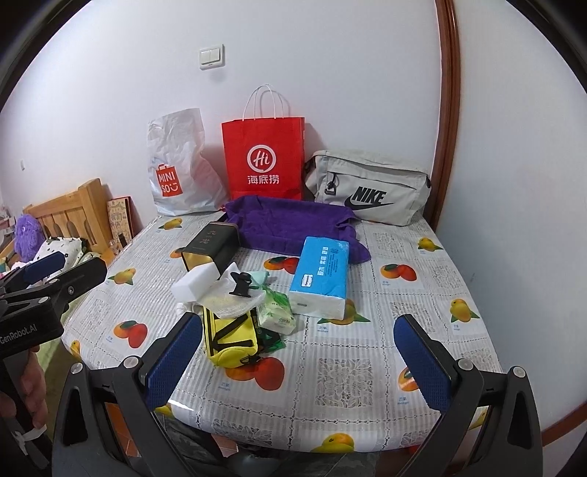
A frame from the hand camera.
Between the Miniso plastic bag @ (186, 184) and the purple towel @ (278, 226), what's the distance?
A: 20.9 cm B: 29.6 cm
B
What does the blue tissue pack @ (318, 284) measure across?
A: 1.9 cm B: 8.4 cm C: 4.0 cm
B
